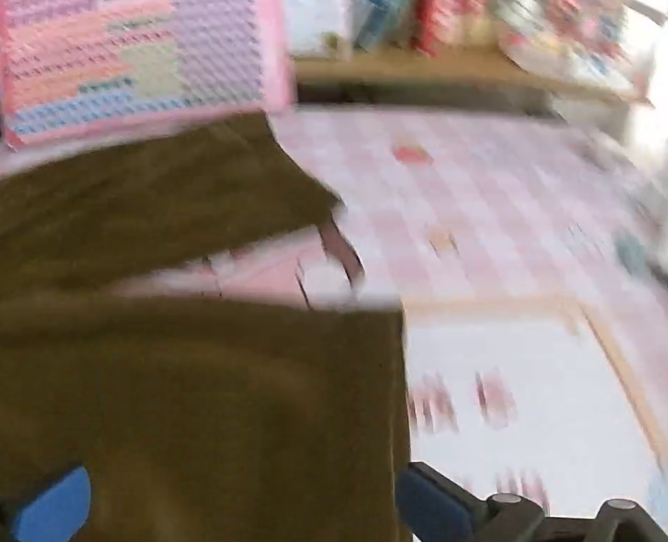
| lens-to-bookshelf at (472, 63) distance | 0.613 meters |
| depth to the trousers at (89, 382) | 0.252 meters |
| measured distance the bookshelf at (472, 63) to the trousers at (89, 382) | 0.570 meters |
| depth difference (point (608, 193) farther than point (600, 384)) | 0.182 meters |
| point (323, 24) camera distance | 0.556 meters |
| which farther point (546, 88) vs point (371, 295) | Point (546, 88) |
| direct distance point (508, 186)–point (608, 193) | 0.115 meters |
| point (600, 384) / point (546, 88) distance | 0.438 meters |
